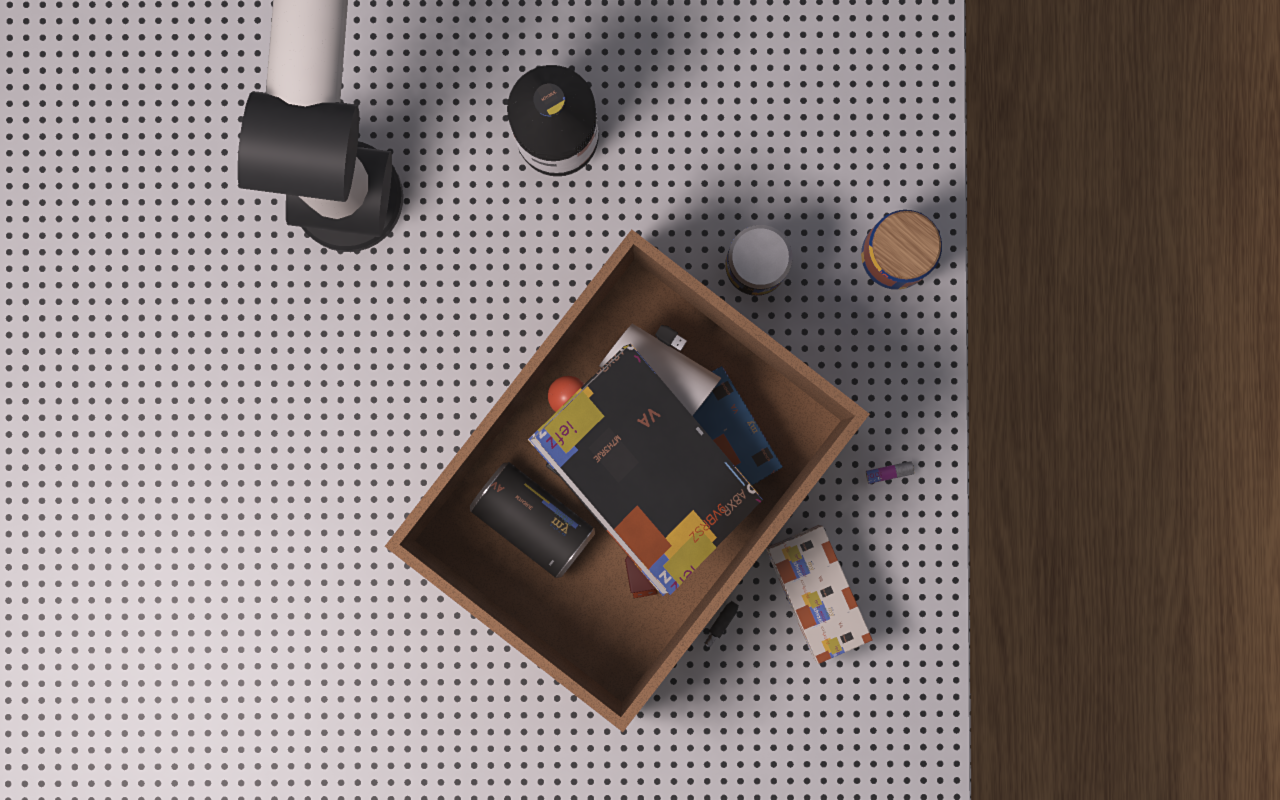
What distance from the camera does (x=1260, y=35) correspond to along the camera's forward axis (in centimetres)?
393.7

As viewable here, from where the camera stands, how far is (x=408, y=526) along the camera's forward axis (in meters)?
3.067

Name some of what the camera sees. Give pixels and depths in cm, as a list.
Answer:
- bottle [553,120]: 301.7 cm
- battery [890,472]: 327.4 cm

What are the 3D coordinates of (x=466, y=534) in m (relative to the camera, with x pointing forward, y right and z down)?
(3.284, -0.184, 0.143)

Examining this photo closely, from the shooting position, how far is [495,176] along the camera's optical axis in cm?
329.8

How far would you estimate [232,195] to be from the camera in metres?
3.297

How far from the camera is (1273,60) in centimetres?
393.6

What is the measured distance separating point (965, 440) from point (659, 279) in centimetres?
36.8

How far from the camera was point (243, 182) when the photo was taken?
2795mm

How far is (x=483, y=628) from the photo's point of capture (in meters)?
3.284

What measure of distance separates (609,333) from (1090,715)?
0.986 m

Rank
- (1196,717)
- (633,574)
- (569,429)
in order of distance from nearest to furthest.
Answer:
1. (569,429)
2. (633,574)
3. (1196,717)

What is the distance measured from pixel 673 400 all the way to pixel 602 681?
13.61 inches

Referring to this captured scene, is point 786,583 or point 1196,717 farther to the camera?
point 1196,717

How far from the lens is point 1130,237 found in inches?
154.71

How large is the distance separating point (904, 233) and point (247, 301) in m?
0.705

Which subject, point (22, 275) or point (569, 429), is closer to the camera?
point (569, 429)

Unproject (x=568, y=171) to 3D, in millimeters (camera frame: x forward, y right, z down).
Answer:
(3263, -76, -241)
